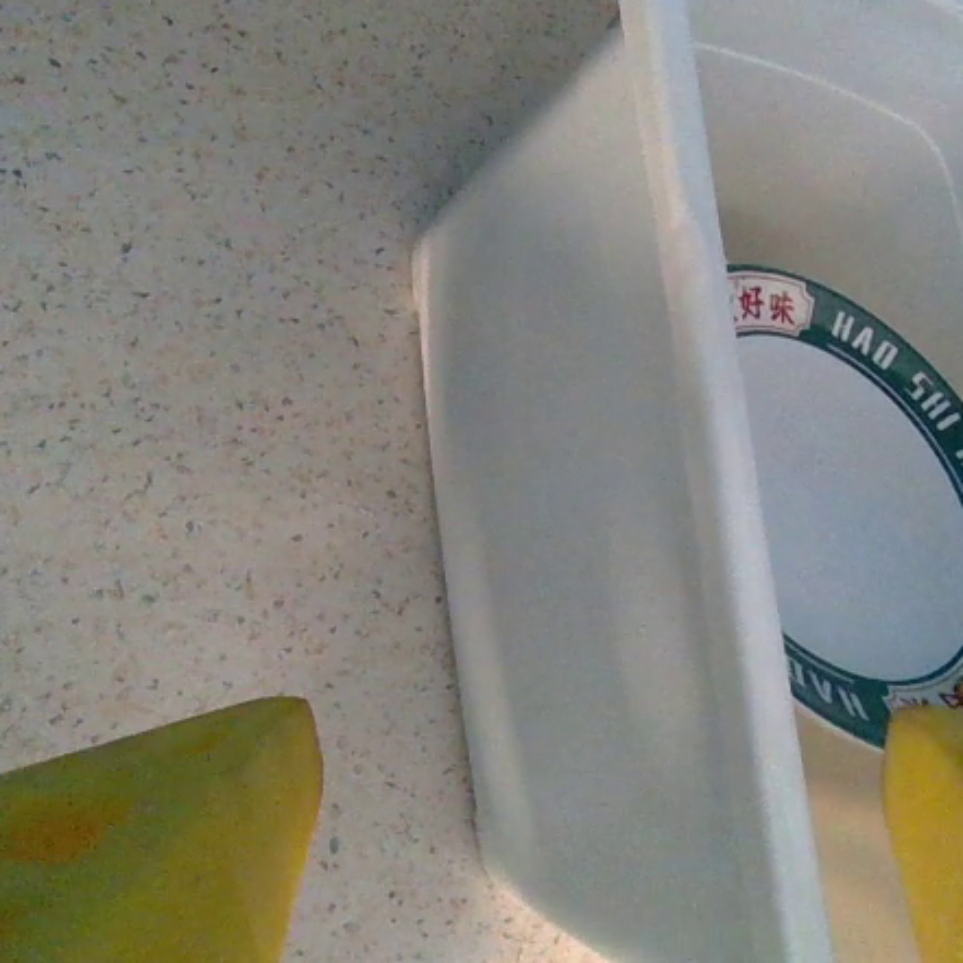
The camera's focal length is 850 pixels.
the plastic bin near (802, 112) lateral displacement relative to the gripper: Right by 78 mm.
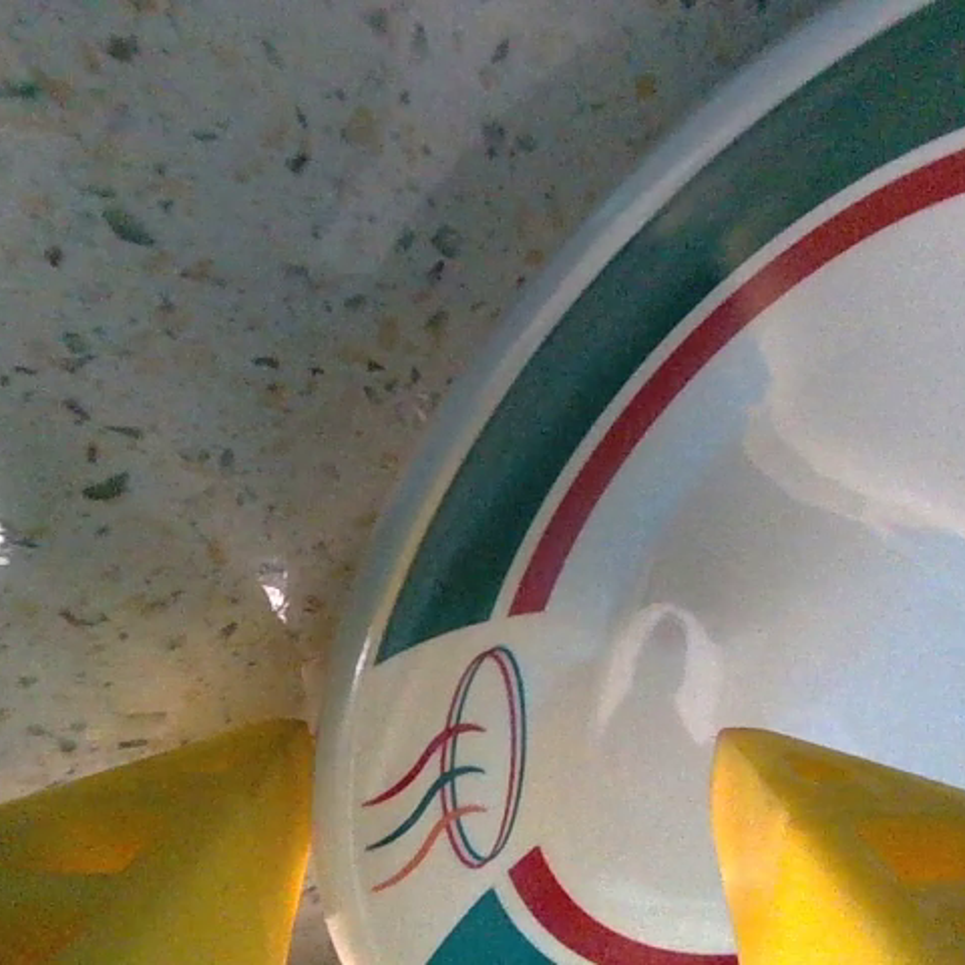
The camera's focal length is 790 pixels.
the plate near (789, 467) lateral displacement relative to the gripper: Right by 34 mm.
